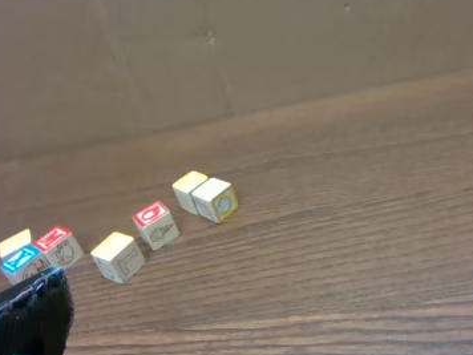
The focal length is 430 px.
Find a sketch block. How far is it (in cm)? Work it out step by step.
Location: (118, 259)
Edge pixels: (101, 272), (136, 242)
Apparent size = √((136 − 101)² + (272 − 242)²) = 46 px
True size ≈ 4.1 cm
Depth = focal length × true size / apparent size = 430 × 4.1 / 46 = 38.3 cm
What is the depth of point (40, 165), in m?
0.69
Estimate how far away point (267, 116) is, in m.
0.63
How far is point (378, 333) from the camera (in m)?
0.28
